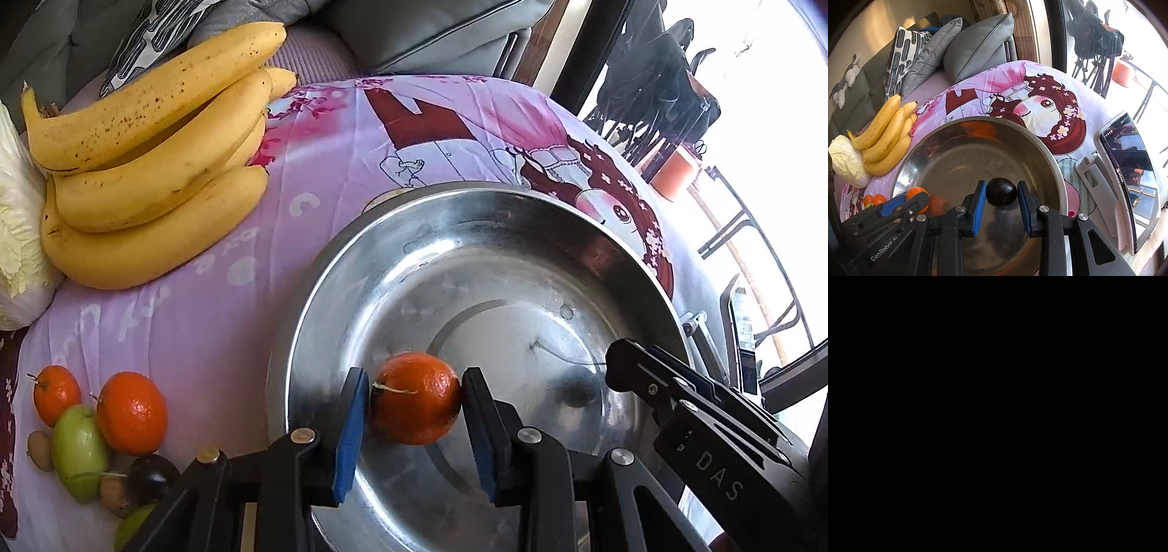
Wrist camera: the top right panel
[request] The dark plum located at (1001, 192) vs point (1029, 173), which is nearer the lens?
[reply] The dark plum located at (1001, 192) is nearer the lens.
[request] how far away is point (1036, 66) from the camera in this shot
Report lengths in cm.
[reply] About 29.8cm.
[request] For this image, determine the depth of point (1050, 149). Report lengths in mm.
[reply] About 161mm from the camera.
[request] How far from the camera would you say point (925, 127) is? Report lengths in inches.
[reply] 10.4in or so.
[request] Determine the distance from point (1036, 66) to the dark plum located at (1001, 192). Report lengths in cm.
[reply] My estimate is 34.1cm.
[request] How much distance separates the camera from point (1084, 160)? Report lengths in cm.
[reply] Somewhere near 13.3cm.
